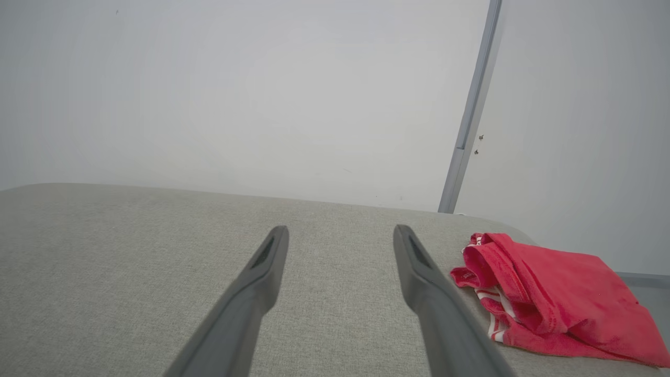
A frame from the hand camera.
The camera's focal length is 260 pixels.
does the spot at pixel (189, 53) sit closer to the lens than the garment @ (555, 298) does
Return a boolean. false
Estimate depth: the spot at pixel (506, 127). Estimated at 0.65 meters.
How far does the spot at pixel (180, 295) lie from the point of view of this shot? Approximately 0.26 meters.
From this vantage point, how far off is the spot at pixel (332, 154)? Approximately 0.65 meters.
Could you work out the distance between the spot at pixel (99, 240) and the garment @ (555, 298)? Roughly 0.53 meters in a straight line.
